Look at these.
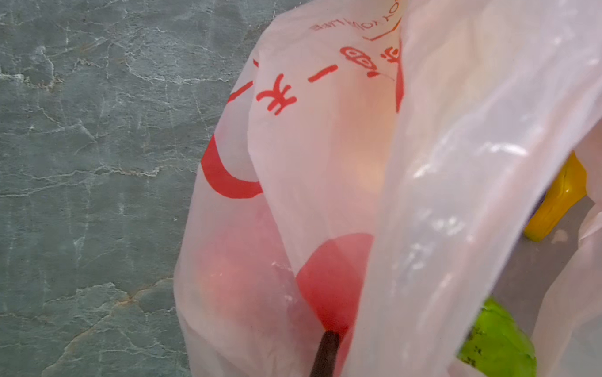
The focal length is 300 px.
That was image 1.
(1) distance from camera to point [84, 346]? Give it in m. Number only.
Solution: 0.175
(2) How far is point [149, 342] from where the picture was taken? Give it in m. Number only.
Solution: 0.173
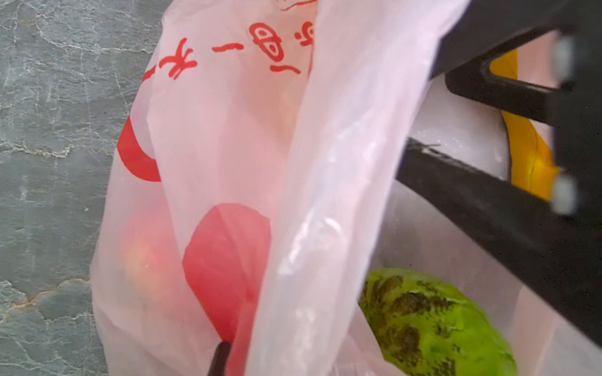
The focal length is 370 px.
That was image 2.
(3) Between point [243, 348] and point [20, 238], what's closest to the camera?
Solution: point [243, 348]
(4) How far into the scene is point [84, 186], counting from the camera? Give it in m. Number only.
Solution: 0.169
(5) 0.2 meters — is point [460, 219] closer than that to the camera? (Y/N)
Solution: Y.
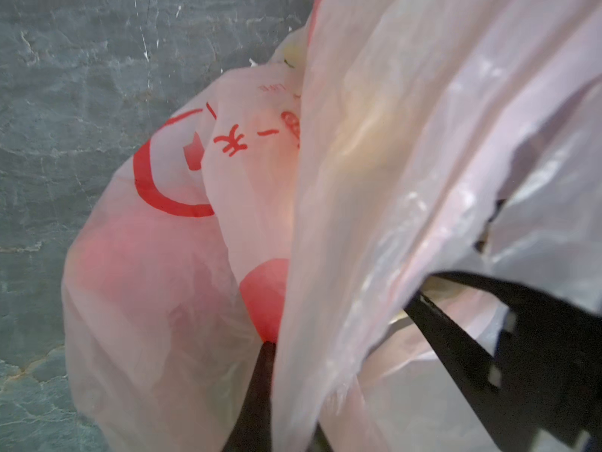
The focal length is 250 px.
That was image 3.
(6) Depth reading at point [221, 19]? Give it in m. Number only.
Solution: 0.190
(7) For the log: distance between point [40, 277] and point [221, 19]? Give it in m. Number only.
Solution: 0.212
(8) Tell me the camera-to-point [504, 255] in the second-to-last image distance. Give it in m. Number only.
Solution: 0.084
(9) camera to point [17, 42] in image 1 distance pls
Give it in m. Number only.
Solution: 0.206
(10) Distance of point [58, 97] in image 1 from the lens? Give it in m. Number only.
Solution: 0.199
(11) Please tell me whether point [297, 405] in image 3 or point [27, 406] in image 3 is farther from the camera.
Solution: point [27, 406] in image 3
